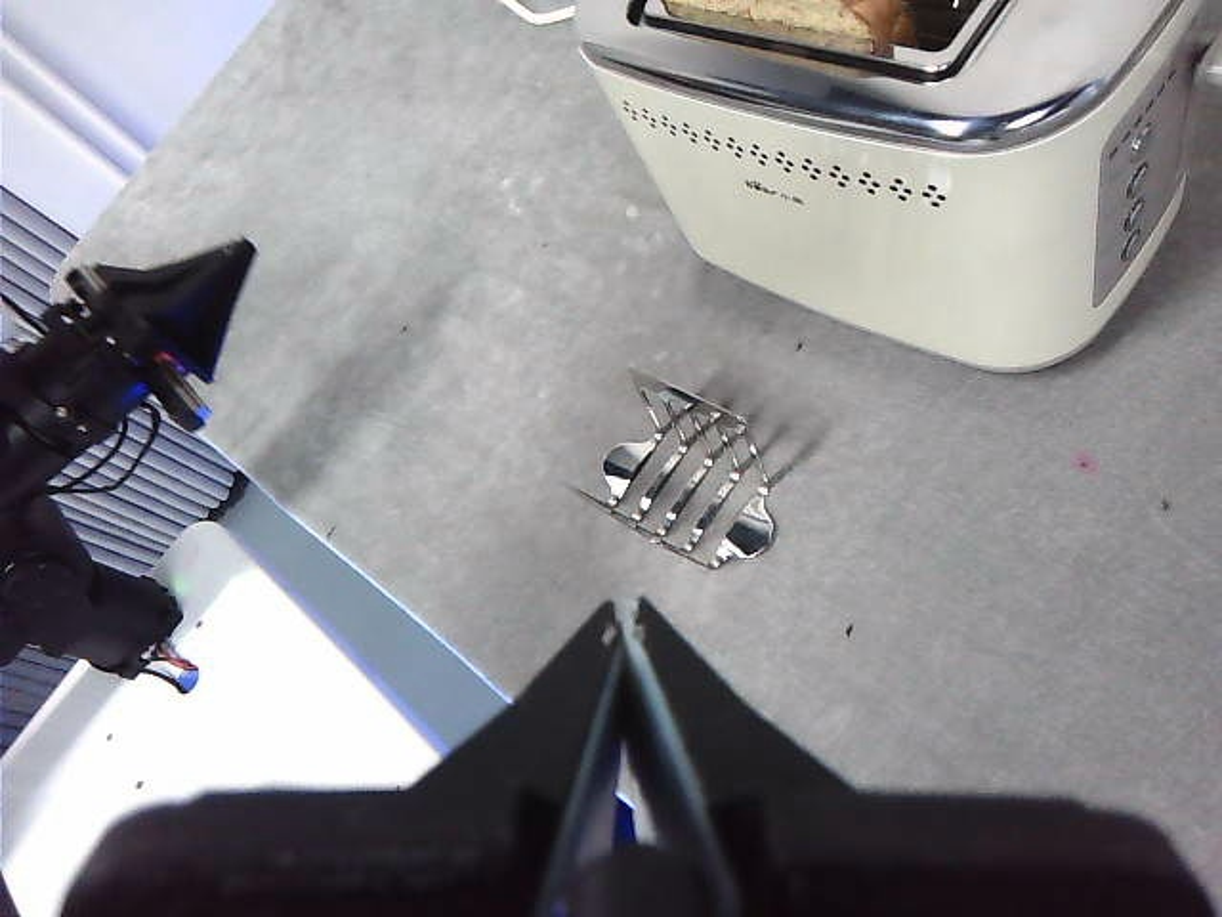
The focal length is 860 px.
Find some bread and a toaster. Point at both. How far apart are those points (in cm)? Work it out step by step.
Bread: at (829, 29), depth ≈ 32.3 cm
Toaster: at (965, 191), depth ≈ 31.2 cm
Gap across the image ≈ 7.9 cm
Depth gap = 32.3 - 31.2 = 1.1 cm
Total distance = √(gap across the image² + depth gap²) = √(7.9² + 1.1²) = 8.0 cm
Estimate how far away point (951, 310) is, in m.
0.389
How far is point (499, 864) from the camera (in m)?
0.053
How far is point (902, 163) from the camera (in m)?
0.314
